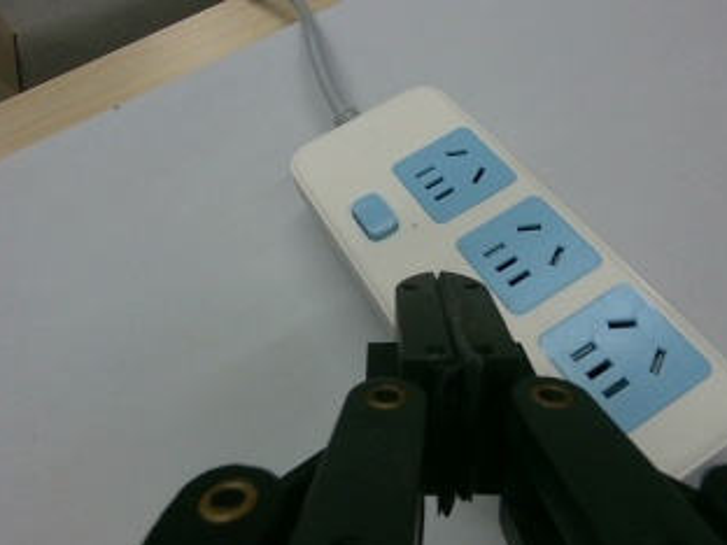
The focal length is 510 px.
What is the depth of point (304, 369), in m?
0.19
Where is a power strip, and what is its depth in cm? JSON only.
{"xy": [427, 203], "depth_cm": 17.7}
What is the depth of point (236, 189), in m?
0.24
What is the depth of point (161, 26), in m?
1.58
